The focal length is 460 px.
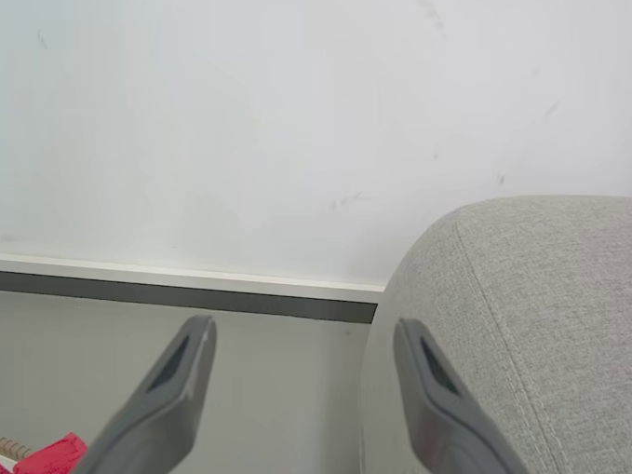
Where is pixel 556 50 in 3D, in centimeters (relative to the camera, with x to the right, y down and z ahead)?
(25.8, -20.0, 51.5)

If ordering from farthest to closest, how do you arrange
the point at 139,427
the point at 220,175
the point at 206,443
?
the point at 220,175 → the point at 206,443 → the point at 139,427

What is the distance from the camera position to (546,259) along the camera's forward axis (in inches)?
10.56

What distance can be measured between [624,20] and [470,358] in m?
0.458

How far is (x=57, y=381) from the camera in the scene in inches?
21.92

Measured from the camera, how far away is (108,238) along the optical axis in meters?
0.653

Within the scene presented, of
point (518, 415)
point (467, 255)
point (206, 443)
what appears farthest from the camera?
point (206, 443)

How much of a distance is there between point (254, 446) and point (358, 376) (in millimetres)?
182

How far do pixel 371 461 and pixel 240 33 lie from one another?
450mm

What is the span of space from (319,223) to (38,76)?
0.378 metres

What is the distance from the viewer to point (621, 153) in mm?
568

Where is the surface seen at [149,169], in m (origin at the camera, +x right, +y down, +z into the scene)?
(-0.216, -0.086, 0.599)

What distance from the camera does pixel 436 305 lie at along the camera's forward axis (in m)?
0.288

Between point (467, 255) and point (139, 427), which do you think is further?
point (467, 255)

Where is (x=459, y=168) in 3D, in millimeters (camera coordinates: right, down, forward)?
(178, -85, 586)

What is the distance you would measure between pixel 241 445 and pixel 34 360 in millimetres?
309

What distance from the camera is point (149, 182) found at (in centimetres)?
60.9

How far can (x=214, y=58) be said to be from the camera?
1.747 ft

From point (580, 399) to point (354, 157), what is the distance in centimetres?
43.6

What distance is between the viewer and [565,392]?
191 millimetres

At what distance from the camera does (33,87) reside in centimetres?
55.1

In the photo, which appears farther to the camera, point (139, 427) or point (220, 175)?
point (220, 175)
